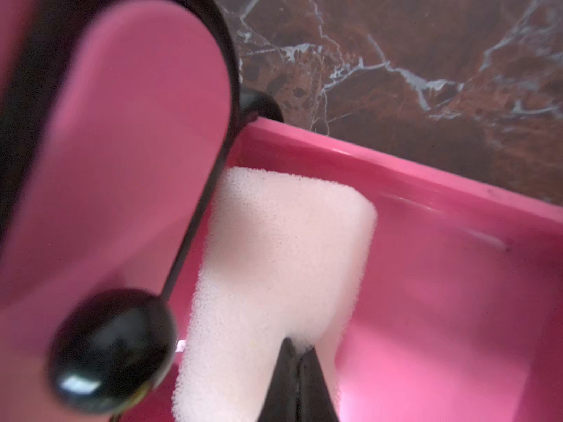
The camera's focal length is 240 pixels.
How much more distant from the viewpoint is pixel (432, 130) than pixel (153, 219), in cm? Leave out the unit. 5.2
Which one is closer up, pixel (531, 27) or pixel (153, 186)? pixel (153, 186)
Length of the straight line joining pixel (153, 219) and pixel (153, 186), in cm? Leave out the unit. 1.1
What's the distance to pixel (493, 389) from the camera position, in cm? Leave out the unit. 10.8
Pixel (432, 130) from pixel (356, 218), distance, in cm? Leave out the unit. 8.8
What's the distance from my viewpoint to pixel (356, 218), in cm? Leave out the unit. 8.8
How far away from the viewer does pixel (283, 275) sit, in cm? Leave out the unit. 9.3
